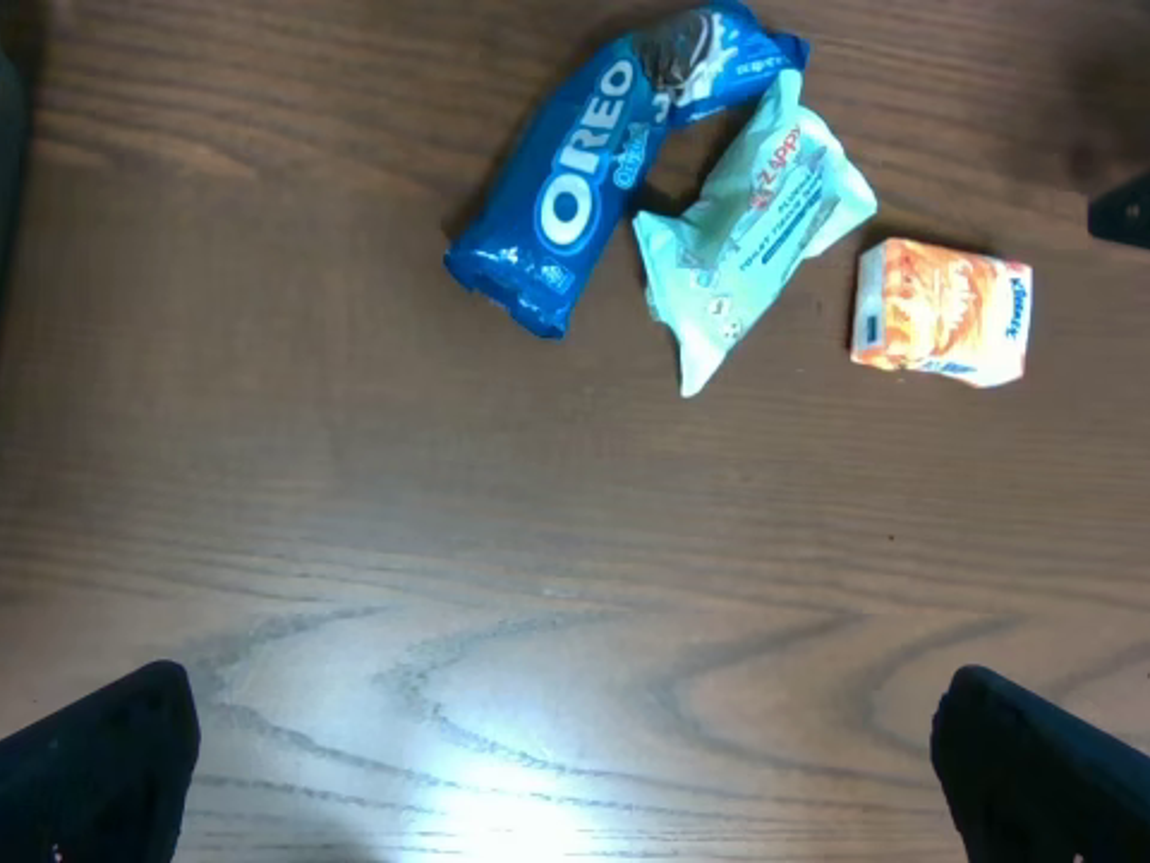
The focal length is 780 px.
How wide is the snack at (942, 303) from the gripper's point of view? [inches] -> Around 2.9 inches, I'd say.
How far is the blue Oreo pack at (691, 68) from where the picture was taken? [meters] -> It's roughly 0.318 meters from the lens.
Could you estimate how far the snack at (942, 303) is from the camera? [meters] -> About 0.345 meters.
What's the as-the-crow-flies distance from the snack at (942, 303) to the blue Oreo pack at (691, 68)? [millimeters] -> Somewhere around 151 millimeters.
